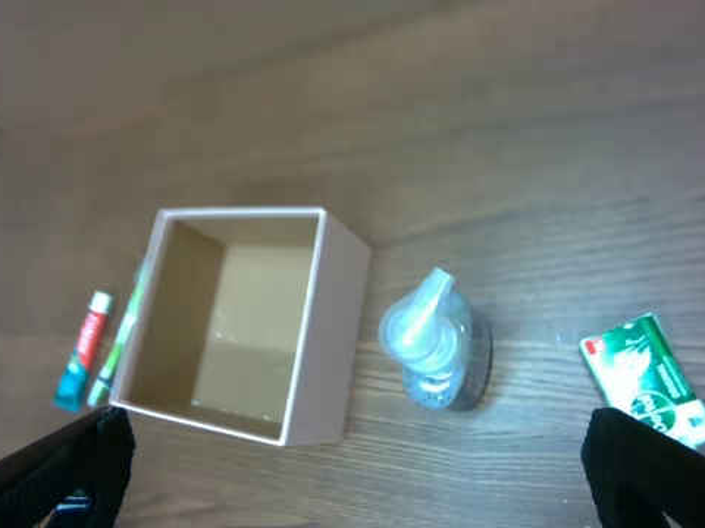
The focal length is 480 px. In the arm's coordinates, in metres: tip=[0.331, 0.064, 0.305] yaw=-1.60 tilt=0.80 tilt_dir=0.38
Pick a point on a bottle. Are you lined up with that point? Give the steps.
Bottle: pixel (432, 336)
Spot straight below the gripper: (506, 410)
Gap right in the picture ~ -0.024 m
Gap up in the picture ~ 0.042 m
Picture right, in the arm's axes = (cos(yaw), sin(yaw)) = (cos(-1.60), sin(-1.60)) = (-0.029, -1.000)
Picture up, in the arm's axes = (-sin(yaw), cos(yaw)) = (1.000, -0.029)
Move = gap right * picture right + gap up * picture up = -0.024 * (-0.029, -1.000) + 0.042 * (1.000, -0.029) = (0.043, 0.023) m
Goal = tip + move = (0.331, 0.064) + (0.043, 0.023) = (0.374, 0.087) m
Distance to move = sqrt(0.043**2 + 0.023**2) = 0.049 m
Lined up (within 0.02 m)? 0.049 >= 0.02, so no
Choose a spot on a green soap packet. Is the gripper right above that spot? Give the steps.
Green soap packet: pixel (627, 354)
Spot straight below the gripper: (506, 410)
Gap right in the picture ~ 0.089 m
Gap up in the picture ~ 0.039 m
Picture right, in the arm's axes = (cos(yaw), sin(yaw)) = (cos(-1.60), sin(-1.60)) = (-0.029, -1.000)
Picture up, in the arm's axes = (-sin(yaw), cos(yaw)) = (1.000, -0.029)
Move = gap right * picture right + gap up * picture up = 0.089 * (-0.029, -1.000) + 0.039 * (1.000, -0.029) = (0.036, -0.090) m
Goal = tip + move = (0.331, 0.064) + (0.036, -0.090) = (0.367, -0.026) m
Distance to move = sqrt(0.036**2 + (-0.090)**2) = 0.097 m
Lined up (within 0.02 m)? 0.097 >= 0.02, so no
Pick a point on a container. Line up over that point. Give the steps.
Container: pixel (235, 368)
Spot straight below the gripper: (506, 410)
Gap right in the picture ~ -0.268 m
Gap up in the picture ~ 0.039 m
Picture right, in the arm's axes = (cos(yaw), sin(yaw)) = (cos(-1.60), sin(-1.60)) = (-0.029, -1.000)
Picture up, in the arm's axes = (-sin(yaw), cos(yaw)) = (1.000, -0.029)
Move = gap right * picture right + gap up * picture up = -0.268 * (-0.029, -1.000) + 0.039 * (1.000, -0.029) = (0.047, 0.267) m
Goal = tip + move = (0.331, 0.064) + (0.047, 0.267) = (0.378, 0.331) m
Distance to move = sqrt(0.047**2 + 0.267**2) = 0.271 m
Lined up before the move (within 0.02 m)? 0.271 >= 0.02, so no
